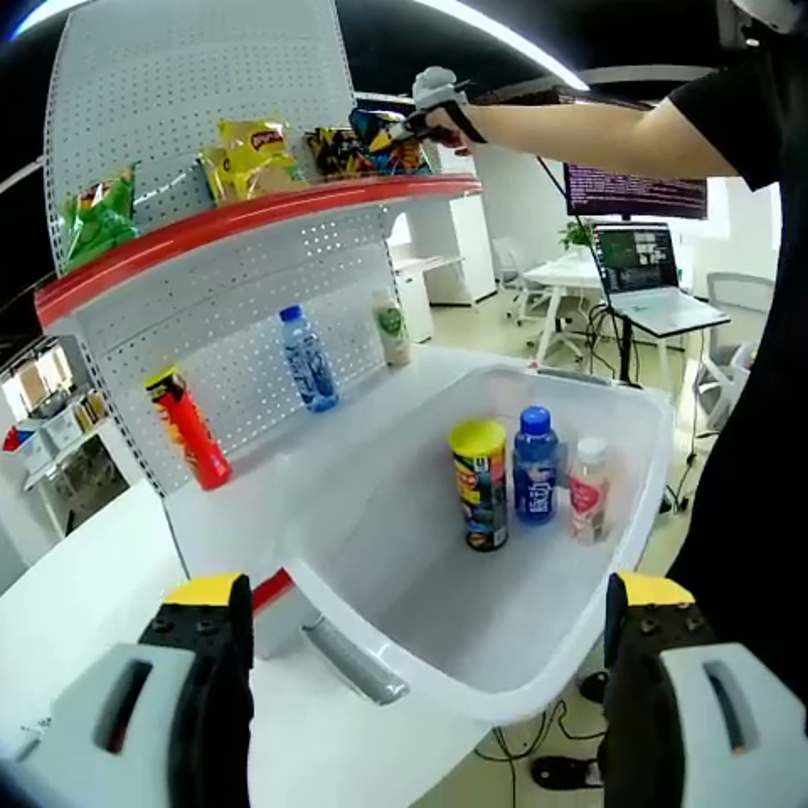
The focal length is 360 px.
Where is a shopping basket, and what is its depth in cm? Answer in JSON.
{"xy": [382, 554], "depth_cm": 43.6}
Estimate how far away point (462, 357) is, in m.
0.767
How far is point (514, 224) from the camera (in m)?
4.426
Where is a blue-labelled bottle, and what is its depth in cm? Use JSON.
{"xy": [532, 468], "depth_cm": 46.1}
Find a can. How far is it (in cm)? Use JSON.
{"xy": [480, 485], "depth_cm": 43.5}
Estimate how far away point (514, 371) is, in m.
0.516
